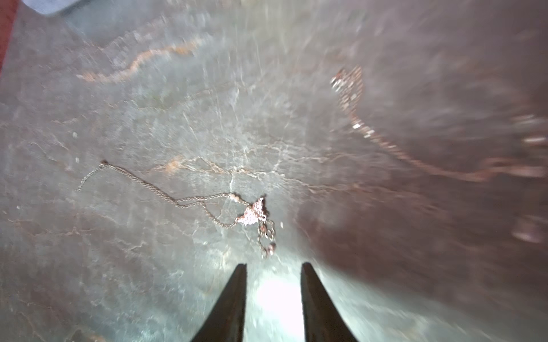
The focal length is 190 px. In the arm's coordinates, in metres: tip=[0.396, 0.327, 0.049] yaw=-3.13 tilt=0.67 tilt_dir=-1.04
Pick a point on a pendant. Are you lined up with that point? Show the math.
Pendant: at (252, 214)
Where the gripper would land, going straight down: (292, 254)
Offset right in the image ≈ -0.029 m
Offset up in the image ≈ 0.022 m
Image right, in the arm's axes = (cos(yaw), sin(yaw)) = (cos(-3.13), sin(-3.13)) = (-1.000, -0.012)
Image up, in the arm's axes = (-sin(yaw), cos(yaw)) = (0.012, -1.000)
Move = offset right × image right + offset up × image up = -0.029 × (-1.000, -0.012) + 0.022 × (0.012, -1.000) = (0.029, -0.022) m
Target = tip + move = (0.396, 0.327) + (0.029, -0.022) = (0.425, 0.305) m
Distance to move = √(0.029² + (-0.022)²) = 0.036 m
Lined up (within 0.02 m)? 0.036 ≥ 0.02, so no
